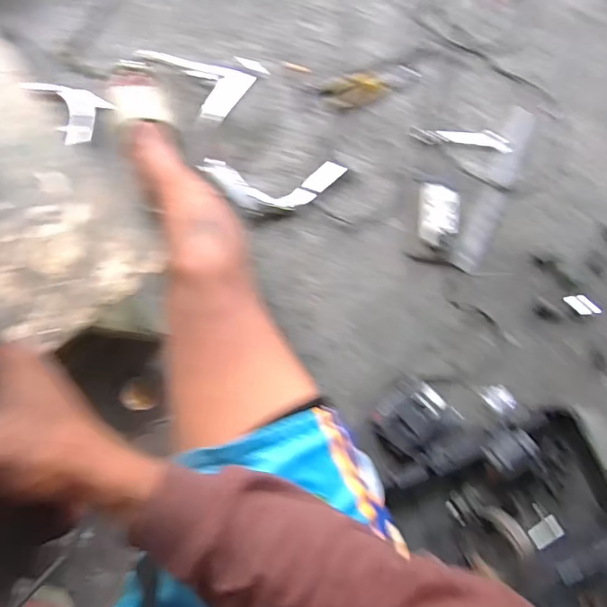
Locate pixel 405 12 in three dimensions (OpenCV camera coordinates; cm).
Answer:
(20.7, -59.9, 98.9)

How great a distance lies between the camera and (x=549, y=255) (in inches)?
37.28

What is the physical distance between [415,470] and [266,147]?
63.3 cm

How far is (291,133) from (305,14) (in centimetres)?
25.7

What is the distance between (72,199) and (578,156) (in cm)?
92.2

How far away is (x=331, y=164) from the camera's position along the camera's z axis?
95.7 cm

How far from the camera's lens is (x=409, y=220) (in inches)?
36.84

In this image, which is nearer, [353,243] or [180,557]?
[180,557]

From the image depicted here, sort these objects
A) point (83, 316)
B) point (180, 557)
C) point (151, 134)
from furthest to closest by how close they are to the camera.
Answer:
point (151, 134), point (83, 316), point (180, 557)

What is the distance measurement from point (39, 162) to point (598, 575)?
100.7cm

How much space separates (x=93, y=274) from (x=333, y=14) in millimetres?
797

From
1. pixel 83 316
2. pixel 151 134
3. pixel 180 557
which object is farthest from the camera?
pixel 151 134

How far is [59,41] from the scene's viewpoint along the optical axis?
971 mm

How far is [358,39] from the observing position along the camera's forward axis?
975mm

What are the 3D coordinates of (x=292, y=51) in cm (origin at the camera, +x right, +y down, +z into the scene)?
(-2.3, -50.7, 97.0)

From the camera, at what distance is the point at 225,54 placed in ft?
3.159

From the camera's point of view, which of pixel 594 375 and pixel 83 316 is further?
pixel 594 375

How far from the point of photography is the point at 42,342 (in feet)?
1.599

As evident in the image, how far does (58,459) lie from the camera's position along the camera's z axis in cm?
30.3

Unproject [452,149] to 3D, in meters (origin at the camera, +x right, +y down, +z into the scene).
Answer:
(0.290, -0.304, 0.972)

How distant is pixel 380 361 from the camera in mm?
930

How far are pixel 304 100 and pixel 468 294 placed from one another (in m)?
0.490
